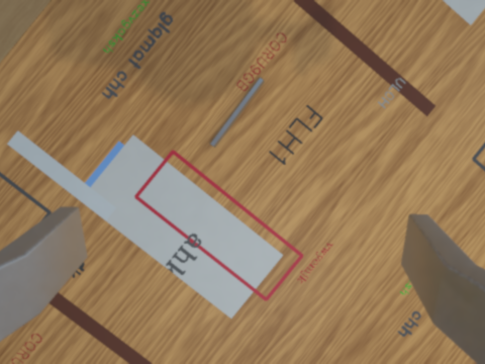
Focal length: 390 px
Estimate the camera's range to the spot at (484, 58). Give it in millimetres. 361 mm.
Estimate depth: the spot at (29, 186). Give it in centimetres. About 37.1 cm from the camera.
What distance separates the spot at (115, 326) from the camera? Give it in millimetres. It's about 377 mm away.
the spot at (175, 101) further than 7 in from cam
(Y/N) Y
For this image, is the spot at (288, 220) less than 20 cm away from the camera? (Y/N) N
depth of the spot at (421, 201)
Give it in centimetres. That's 36.8 cm.
